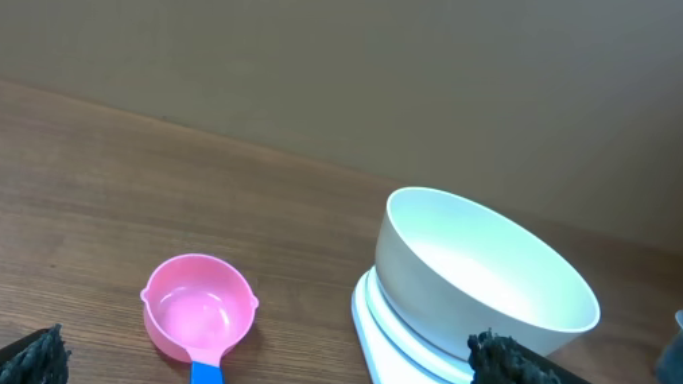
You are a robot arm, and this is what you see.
(1) Which direction, right or left, do you sweep the scoop at (200, 299) to get it closer to the gripper, as the camera sees it?
[A] right
[B] left
Solution: A
(2) If I poke the scoop at (200, 299) on its left side, will it slide toward the centre of the photo?
[A] yes
[B] no
Solution: A
